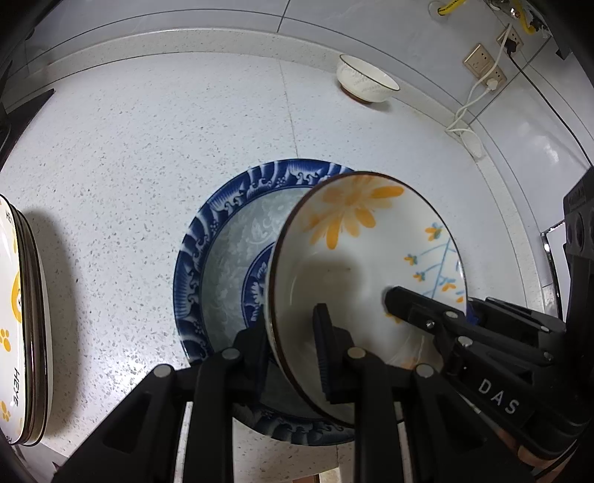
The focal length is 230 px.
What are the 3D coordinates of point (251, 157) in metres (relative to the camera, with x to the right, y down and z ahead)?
(-0.035, -0.077, 0.179)

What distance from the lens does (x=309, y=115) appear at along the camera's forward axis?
0.767ft

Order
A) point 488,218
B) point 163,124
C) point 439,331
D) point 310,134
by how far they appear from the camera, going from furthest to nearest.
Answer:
point 488,218, point 310,134, point 163,124, point 439,331

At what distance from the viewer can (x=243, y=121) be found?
19.6 cm

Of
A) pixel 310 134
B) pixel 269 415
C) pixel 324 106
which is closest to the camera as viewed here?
pixel 269 415

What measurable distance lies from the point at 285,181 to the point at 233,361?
99 millimetres

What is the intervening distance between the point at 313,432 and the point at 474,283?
0.27 meters

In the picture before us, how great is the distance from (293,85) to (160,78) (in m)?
0.18

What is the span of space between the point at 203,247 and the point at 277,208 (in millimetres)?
54

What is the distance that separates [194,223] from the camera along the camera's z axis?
9.3cm

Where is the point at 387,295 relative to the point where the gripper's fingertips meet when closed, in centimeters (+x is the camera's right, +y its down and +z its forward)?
(5.8, -0.5, 0.0)

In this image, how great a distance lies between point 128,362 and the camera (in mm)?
94

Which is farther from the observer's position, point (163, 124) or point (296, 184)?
point (163, 124)

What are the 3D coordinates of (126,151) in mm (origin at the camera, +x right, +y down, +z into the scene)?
(-145, -84, 144)

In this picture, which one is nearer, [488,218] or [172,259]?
[172,259]

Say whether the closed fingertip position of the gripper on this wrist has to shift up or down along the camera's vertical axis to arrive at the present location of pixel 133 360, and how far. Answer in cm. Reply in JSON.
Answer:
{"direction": "down", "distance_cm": 3.0}

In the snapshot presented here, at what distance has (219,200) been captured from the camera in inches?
4.05

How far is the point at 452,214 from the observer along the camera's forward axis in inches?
10.09

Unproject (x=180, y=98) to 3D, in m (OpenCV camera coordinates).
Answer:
(-0.124, -0.164, 0.187)

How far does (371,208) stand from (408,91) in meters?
0.44

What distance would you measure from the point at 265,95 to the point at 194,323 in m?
0.26

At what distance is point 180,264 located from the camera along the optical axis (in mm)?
85

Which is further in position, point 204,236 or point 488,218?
point 488,218

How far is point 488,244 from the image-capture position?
0.906 feet

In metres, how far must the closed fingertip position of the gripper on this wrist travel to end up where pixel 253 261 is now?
0.04

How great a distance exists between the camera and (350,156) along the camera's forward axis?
0.22 metres

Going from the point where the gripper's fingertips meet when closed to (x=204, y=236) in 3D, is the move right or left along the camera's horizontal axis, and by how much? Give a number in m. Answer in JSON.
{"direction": "left", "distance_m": 0.040}
